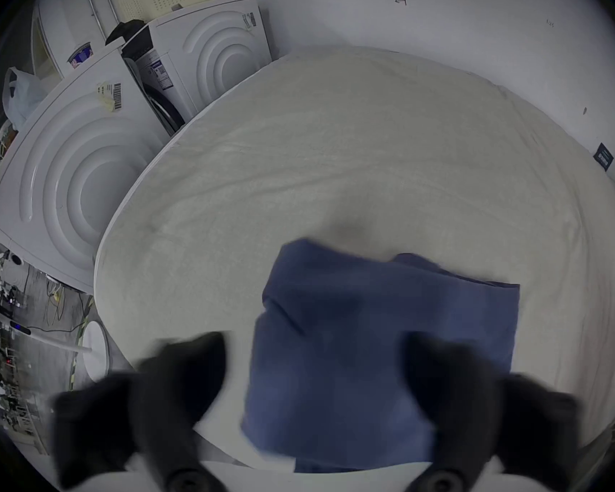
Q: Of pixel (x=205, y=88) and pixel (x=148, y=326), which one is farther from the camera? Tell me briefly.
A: Pixel (x=205, y=88) sits farther back.
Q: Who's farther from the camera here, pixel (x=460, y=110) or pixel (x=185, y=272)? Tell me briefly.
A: I think pixel (x=460, y=110).
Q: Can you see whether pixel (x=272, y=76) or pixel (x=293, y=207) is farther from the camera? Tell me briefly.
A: Pixel (x=272, y=76), it's more distant.
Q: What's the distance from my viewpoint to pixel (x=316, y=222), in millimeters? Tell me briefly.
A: Somewhere near 228 millimeters.
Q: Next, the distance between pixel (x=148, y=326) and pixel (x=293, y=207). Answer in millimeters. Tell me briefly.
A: Around 251 millimeters.
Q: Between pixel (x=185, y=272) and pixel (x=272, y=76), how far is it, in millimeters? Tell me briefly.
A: About 565 millimeters apart.
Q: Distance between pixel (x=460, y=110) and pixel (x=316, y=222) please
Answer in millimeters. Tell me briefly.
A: That's roughly 417 millimeters.
